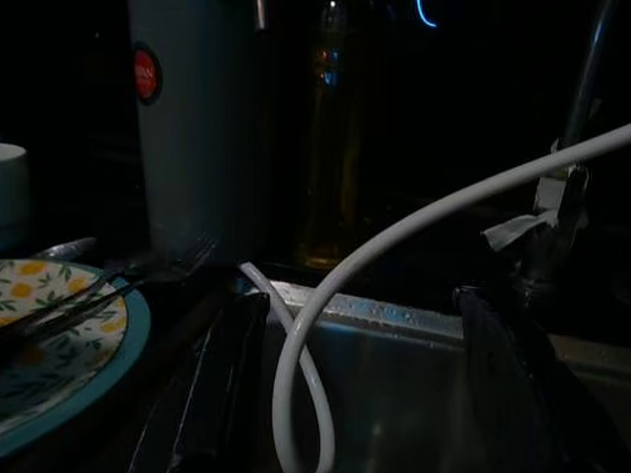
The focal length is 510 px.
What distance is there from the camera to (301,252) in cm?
48.1

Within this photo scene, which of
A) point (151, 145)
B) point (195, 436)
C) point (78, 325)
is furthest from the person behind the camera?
point (151, 145)

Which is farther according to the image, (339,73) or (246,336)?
(339,73)

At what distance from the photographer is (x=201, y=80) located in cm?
38.6

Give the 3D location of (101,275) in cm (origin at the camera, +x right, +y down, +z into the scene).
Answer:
(-15.4, 2.8, 36.7)

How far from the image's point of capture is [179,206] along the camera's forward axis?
43.3 cm

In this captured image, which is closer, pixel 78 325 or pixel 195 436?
pixel 195 436

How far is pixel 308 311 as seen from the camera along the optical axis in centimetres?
29.1

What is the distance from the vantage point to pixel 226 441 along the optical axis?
0.069m

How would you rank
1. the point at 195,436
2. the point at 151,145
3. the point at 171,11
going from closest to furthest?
1. the point at 195,436
2. the point at 171,11
3. the point at 151,145

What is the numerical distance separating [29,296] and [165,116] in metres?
0.166

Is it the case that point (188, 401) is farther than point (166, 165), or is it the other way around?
point (166, 165)

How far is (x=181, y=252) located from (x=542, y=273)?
12.43 inches

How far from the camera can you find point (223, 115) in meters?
0.401

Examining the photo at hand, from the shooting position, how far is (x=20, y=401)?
0.837ft

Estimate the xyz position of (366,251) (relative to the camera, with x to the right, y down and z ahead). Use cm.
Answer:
(3.2, 0.9, 30.7)

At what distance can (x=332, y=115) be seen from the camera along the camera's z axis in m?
0.417

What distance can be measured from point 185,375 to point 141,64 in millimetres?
375

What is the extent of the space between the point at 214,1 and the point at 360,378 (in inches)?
12.75

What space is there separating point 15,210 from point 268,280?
230 mm

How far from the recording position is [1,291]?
0.352 metres

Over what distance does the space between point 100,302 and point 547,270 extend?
0.351 meters

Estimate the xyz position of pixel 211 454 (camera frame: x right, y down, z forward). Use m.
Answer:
(-0.013, 0.029, 0.066)
